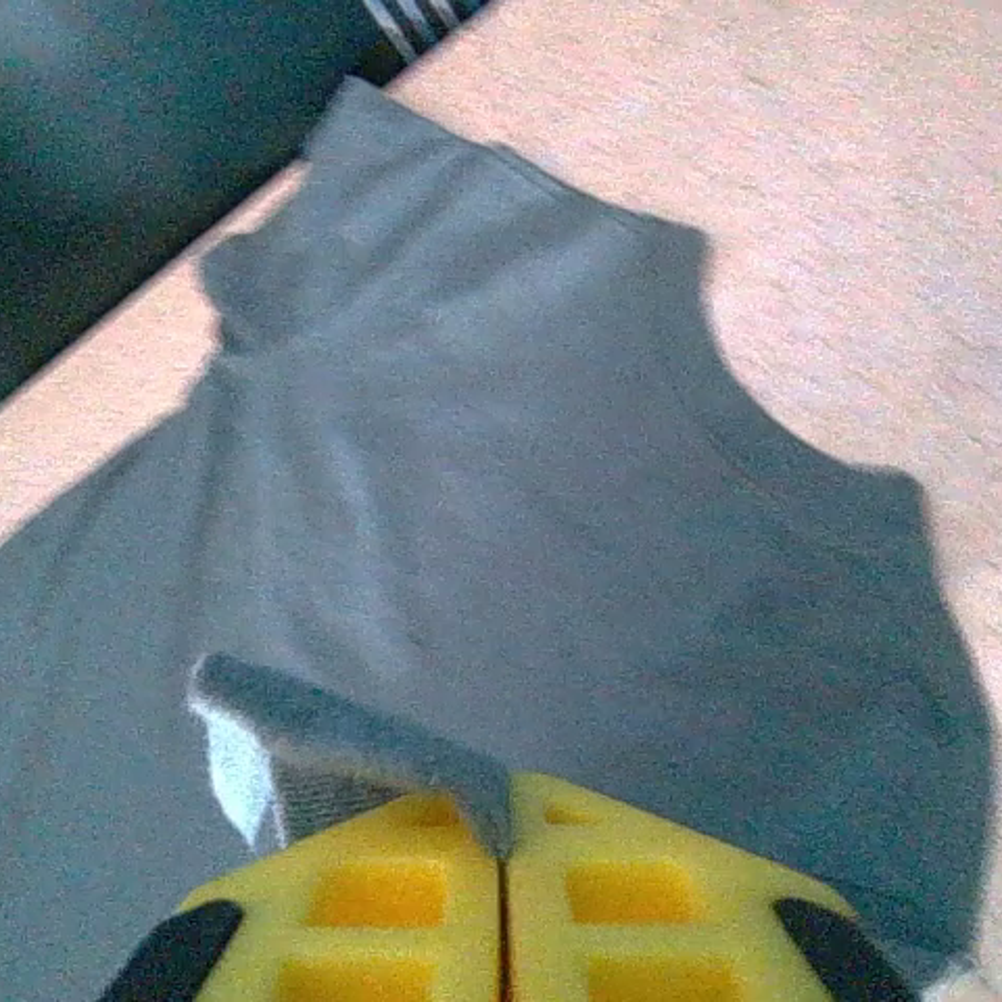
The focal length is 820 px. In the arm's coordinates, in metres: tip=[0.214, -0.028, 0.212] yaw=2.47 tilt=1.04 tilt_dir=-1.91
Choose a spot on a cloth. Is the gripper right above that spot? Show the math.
Cloth: at (468, 485)
Going straight down, the gripper lands at: (503, 813)
Error right in the image ≈ -0.129 m
Error up in the image ≈ 0.183 m
Image right, in the arm's axes = (cos(yaw), sin(yaw)) = (cos(2.47), sin(2.47)) = (-0.783, 0.622)
Image up, in the arm's axes = (-sin(yaw), cos(yaw)) = (-0.622, -0.783)
Move = error right · image right + error up · image up = -0.129 · (-0.783, 0.622) + 0.183 · (-0.622, -0.783) = (-0.013, -0.224) m
Goal = tip + move = (0.214, -0.028) + (-0.013, -0.224) = (0.201, -0.252) m
Distance to move = √((-0.013)² + (-0.224)²) = 0.224 m
Lined up (within 0.02 m)? 0.224 ≥ 0.02, so no
